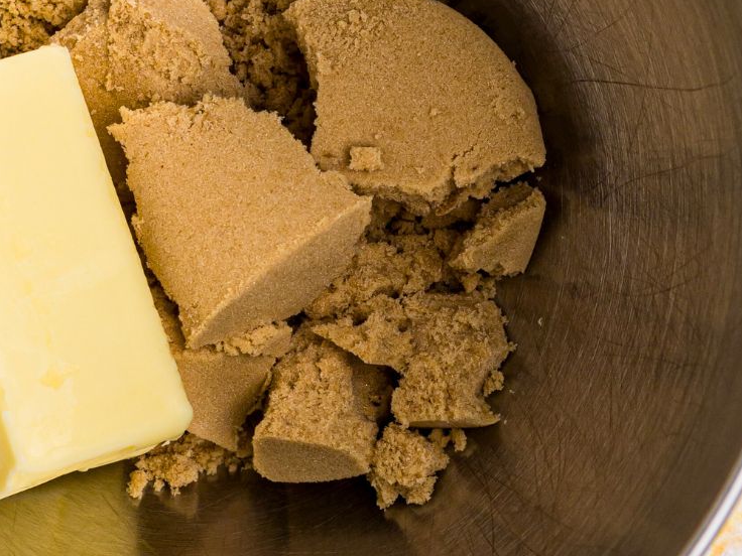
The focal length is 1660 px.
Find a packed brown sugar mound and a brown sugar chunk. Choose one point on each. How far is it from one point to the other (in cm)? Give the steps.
Packed brown sugar mound: at (300, 198), depth ~ 34.5 cm
Brown sugar chunk: at (233, 215), depth ~ 34.6 cm
Offset in the image plane ~ 1.4 cm
Depth offset = 34.6 - 34.5 = 0.1 cm
Total distance = sqrt(offset in the image plane**2 + depth offset**2) = sqrt(1.4**2 + 0.1**2) = 1.4 cm
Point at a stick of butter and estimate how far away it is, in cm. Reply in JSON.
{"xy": [12, 273], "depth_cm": 33.9}
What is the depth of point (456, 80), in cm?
35.8
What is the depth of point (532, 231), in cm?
36.1
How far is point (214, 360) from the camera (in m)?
0.355
